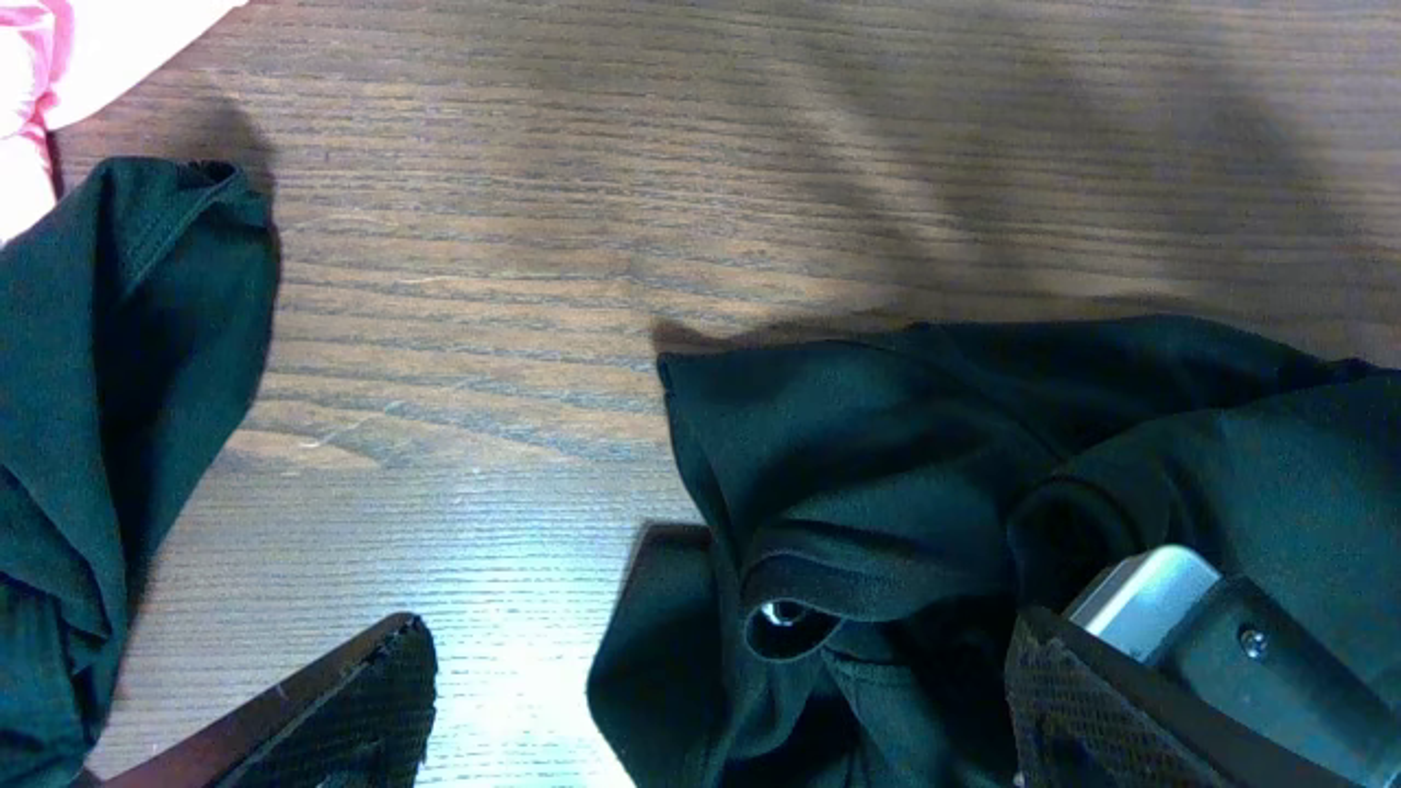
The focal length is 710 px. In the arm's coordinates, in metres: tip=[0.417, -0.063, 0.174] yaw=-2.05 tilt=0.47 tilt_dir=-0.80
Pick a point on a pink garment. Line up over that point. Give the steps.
Pink garment: pixel (84, 47)
Going straight down, the gripper lands at: (627, 477)
Gap right in the image: about -0.183 m
Gap up in the image: about 0.145 m
Image right, in the arm's axes = (cos(yaw), sin(yaw)) = (cos(-2.05), sin(-2.05)) = (-0.461, -0.887)
Image up, in the arm's axes = (-sin(yaw), cos(yaw)) = (0.887, -0.461)
Move = gap right * image right + gap up * image up = -0.183 * (-0.461, -0.887) + 0.145 * (0.887, -0.461) = (0.213, 0.095) m
Target = tip + move = (0.417, -0.063) + (0.213, 0.095) = (0.630, 0.032) m
Distance to move = sqrt(0.213^2 + 0.095^2) = 0.233 m
Lined up before moving (within 0.02 m)? 0.233 >= 0.02, so no
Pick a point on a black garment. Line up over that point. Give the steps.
Black garment: pixel (931, 467)
Going straight down, the gripper lands at: (627, 477)
Gap right in the image: about 0.099 m
Gap up in the image: about 0.010 m
Image right, in the arm's axes = (cos(yaw), sin(yaw)) = (cos(-2.05), sin(-2.05)) = (-0.461, -0.887)
Image up, in the arm's axes = (-sin(yaw), cos(yaw)) = (0.887, -0.461)
Move = gap right * image right + gap up * image up = 0.099 * (-0.461, -0.887) + 0.010 * (0.887, -0.461) = (-0.037, -0.092) m
Target = tip + move = (0.417, -0.063) + (-0.037, -0.092) = (0.380, -0.155) m
Distance to move = sqrt((-0.037)^2 + (-0.092)^2) = 0.099 m
Lined up before moving (within 0.02 m)? 0.099 >= 0.02, so no
